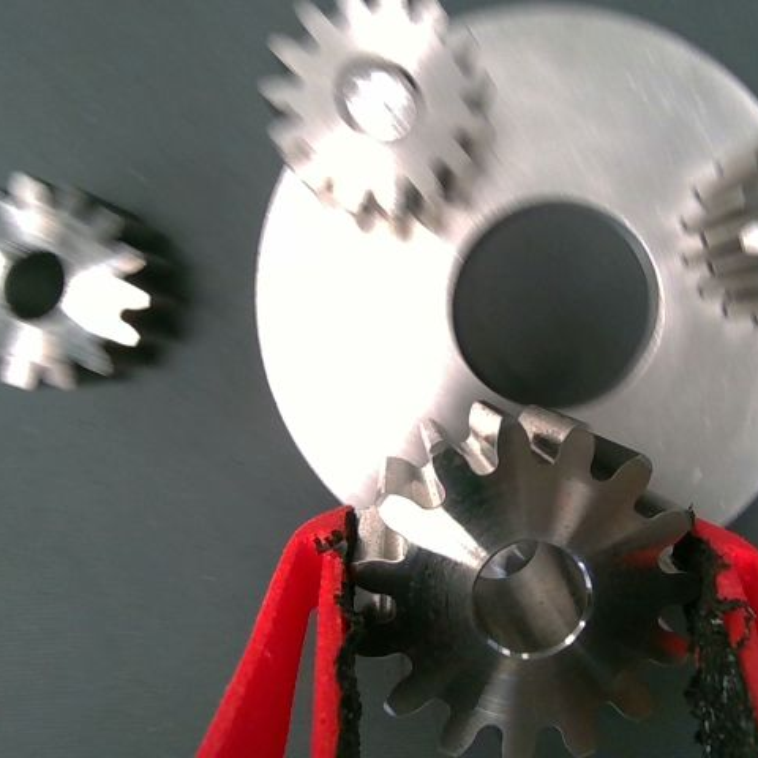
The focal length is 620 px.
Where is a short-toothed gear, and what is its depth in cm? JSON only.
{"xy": [526, 536], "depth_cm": 8.0}
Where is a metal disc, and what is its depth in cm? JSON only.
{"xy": [613, 117], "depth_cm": 14.7}
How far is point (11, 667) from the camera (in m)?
0.151
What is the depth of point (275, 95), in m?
0.118
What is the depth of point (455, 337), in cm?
15.1
